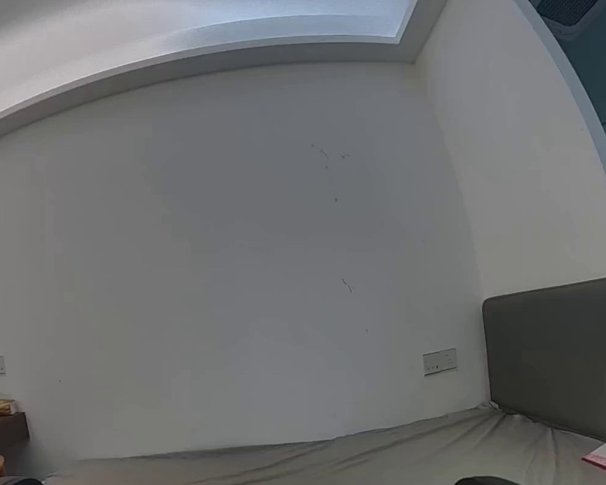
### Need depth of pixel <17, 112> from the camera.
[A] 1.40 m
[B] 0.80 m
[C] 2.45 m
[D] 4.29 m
A

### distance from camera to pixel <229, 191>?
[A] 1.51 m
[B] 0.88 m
A

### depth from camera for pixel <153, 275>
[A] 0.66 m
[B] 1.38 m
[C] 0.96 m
B

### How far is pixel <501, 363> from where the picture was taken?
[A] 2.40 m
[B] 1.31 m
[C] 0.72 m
B

